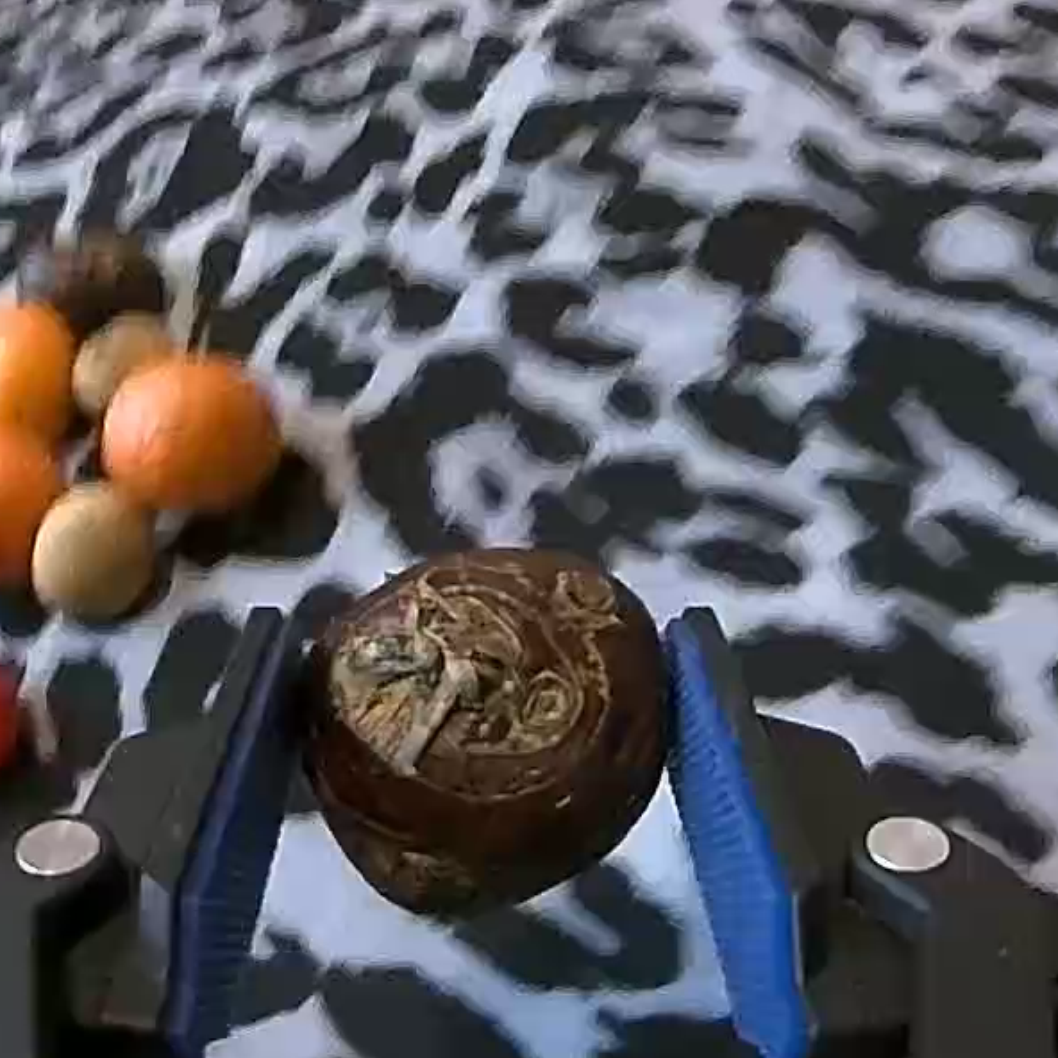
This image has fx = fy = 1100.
Q: 2.5in wide hole, the dark brown wrinkled fruit at [488, 697] pass or not
A: yes
Q: Distance of the dark brown wrinkled fruit at [488, 697] from the lens? A rough figure will do.
A: Maybe 4in.
